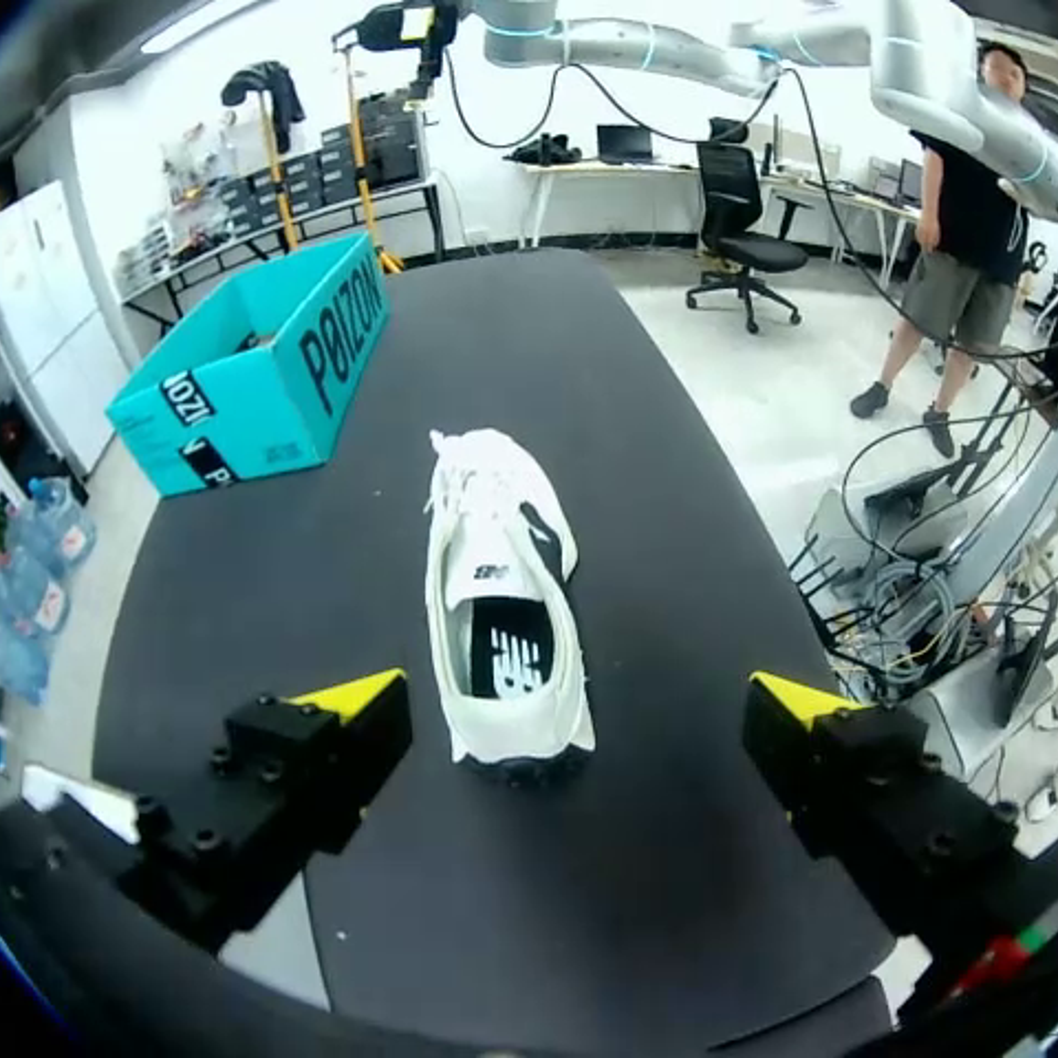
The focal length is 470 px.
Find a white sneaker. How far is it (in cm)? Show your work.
Position in the image: (505, 651)
Edge pixels: (426, 602), (559, 589)
Size in pixels = √((559 - 426)² + (602 - 589)²) = 134 px
Actual size ≈ 7.8 cm
Distance from the camera = focal length · actual size / size in pixels = 470 · 7.8 / 134 = 27.4 cm
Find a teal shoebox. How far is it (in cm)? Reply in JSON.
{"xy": [221, 408], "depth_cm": 36.9}
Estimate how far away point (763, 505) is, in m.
1.396
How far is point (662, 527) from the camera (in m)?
0.399
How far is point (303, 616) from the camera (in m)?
0.344
